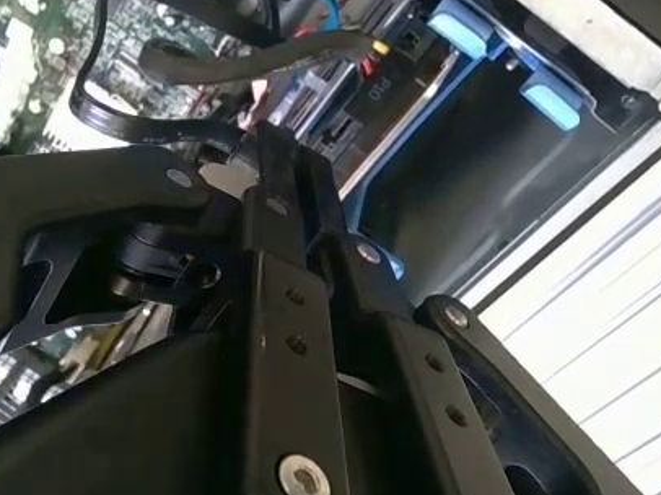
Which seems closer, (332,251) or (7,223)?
(7,223)

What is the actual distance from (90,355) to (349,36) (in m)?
0.31

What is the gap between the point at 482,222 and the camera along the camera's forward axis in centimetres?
22.6

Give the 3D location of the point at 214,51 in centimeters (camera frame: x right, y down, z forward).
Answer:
(-5.9, -9.9, 31.6)

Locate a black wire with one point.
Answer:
[236, 57]

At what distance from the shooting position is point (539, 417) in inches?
4.12

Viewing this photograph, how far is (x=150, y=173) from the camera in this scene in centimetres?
10.6

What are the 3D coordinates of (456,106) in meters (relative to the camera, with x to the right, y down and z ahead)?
(0.062, -0.070, 0.324)

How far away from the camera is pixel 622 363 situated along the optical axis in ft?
1.32

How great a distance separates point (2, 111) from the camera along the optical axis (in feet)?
1.15

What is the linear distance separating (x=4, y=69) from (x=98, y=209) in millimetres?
301

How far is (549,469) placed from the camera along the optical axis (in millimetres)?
101

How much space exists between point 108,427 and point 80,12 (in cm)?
30.2

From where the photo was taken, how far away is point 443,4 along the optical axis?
16.5 centimetres

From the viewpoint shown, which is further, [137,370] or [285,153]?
[285,153]

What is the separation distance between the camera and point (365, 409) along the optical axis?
3.64 inches

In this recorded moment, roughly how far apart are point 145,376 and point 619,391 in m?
0.40

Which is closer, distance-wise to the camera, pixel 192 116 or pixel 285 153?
pixel 285 153
